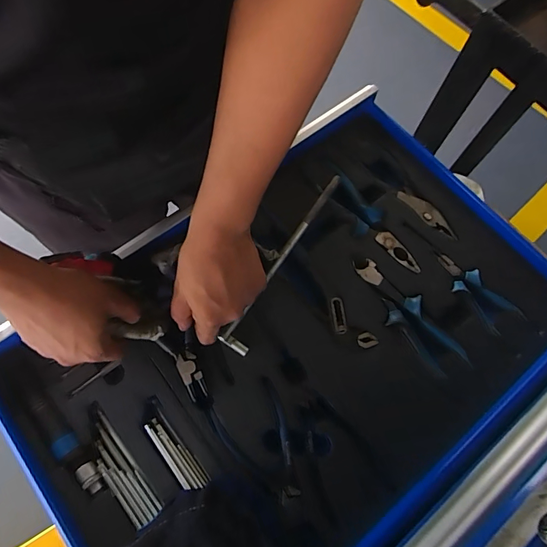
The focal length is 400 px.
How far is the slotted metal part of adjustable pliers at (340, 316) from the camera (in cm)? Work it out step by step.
Opposite edges: (335, 297), (341, 334)
Physical span across the line of sight ≈ 4.5 cm
Span in the image = √((341 - 335)² + (334 - 297)²) = 37 px
Distance = focal length × physical span / span in the image = 400 × 4.5 / 37 = 48.6 cm
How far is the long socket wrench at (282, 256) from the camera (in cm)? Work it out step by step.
Opposite edges: (340, 178), (222, 342)
Physical span across the line of sight ≈ 24.4 cm
Span in the image = √((340 - 222)² + (342 - 178)²) = 202 px
Distance = focal length × physical span / span in the image = 400 × 24.4 / 202 = 48.3 cm
